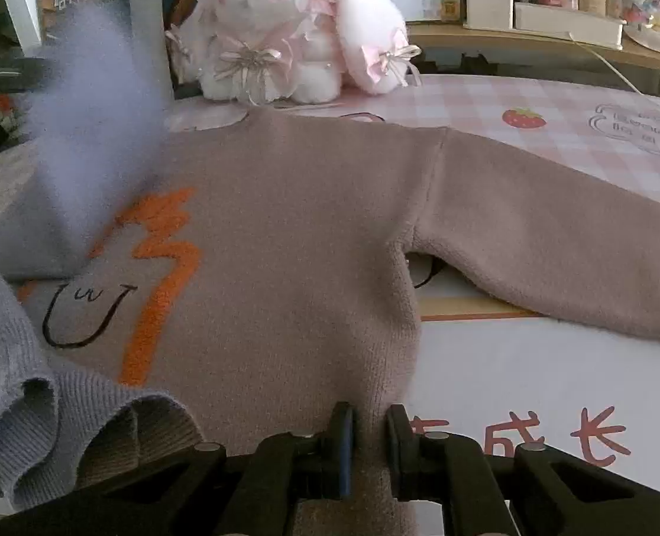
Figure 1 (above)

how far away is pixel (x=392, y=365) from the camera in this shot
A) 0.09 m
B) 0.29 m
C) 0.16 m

C

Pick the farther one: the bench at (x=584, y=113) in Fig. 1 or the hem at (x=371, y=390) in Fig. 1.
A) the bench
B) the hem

A

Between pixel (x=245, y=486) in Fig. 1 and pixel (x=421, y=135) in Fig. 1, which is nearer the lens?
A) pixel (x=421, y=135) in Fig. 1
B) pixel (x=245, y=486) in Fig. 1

B

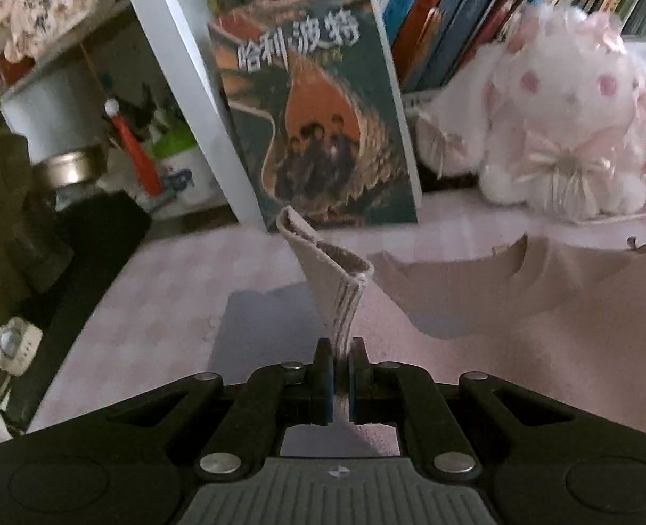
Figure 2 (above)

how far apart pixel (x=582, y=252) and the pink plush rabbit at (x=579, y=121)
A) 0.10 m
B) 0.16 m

A

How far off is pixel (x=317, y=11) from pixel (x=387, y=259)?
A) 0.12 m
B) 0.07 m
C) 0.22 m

C

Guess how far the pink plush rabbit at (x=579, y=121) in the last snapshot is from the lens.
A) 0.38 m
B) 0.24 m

B

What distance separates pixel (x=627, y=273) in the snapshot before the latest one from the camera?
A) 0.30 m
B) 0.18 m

B

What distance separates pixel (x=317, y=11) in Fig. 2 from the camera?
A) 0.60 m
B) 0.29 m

B

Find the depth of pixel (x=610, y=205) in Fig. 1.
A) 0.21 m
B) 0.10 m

A

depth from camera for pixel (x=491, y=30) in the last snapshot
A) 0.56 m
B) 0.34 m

B

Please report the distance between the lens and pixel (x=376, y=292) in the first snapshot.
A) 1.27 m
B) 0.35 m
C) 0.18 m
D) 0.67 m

C

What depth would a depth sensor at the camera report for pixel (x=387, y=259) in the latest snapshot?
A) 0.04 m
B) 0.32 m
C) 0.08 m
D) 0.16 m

B

